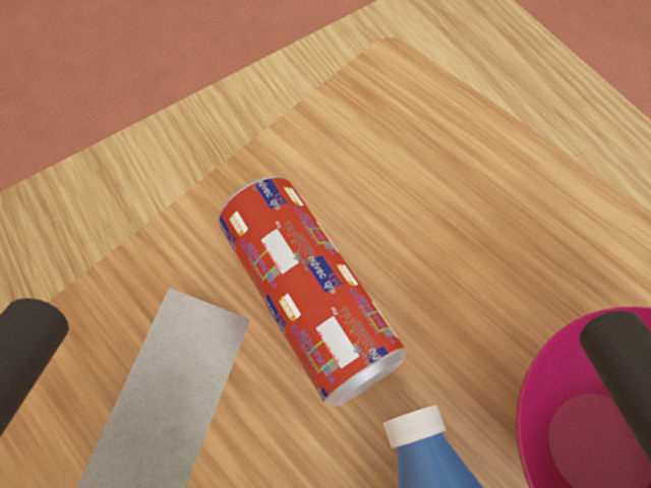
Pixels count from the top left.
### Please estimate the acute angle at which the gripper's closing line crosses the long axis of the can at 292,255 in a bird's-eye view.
57 deg

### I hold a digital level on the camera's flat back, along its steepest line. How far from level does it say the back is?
23 deg

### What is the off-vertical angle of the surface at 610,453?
90 deg

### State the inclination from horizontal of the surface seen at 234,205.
30 deg

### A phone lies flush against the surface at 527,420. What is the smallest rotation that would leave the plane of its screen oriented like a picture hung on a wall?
33 deg

